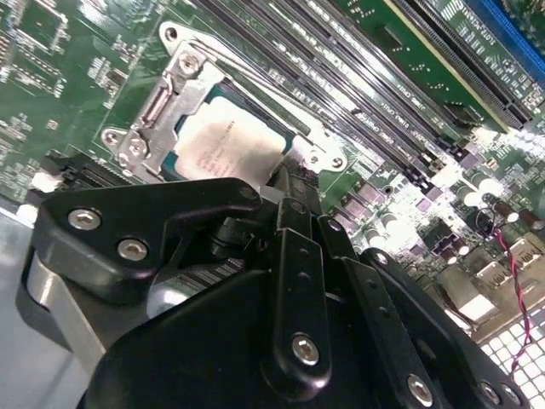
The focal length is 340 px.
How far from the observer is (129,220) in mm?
76

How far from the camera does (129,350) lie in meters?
0.055

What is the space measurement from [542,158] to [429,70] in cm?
9.2

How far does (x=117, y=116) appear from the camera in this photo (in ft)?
0.510

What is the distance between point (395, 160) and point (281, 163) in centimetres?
5.7

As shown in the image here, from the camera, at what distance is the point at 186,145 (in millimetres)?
155

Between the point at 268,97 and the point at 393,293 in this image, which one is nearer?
the point at 393,293

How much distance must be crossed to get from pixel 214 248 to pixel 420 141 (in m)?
0.113

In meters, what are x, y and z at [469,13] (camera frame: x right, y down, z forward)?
(0.082, -0.078, 0.138)

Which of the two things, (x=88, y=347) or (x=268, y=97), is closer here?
(x=88, y=347)

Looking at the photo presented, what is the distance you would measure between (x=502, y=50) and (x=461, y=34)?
0.021m

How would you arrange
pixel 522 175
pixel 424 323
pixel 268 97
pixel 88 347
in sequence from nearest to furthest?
pixel 88 347 < pixel 424 323 < pixel 268 97 < pixel 522 175

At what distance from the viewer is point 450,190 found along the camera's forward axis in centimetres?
17.5

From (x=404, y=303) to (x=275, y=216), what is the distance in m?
0.049

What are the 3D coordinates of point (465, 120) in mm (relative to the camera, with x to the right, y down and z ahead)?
(84, -35, 144)

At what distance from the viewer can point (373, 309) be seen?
0.268 feet

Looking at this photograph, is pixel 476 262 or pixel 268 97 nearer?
pixel 268 97

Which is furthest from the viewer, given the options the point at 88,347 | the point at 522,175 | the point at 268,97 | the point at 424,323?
the point at 522,175

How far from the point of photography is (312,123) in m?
0.157

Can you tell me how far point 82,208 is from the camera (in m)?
0.072

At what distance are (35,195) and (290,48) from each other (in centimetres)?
13.3

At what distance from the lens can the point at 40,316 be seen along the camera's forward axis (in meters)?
0.075

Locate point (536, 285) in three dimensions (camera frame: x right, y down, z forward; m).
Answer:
(0.135, 0.042, 0.170)
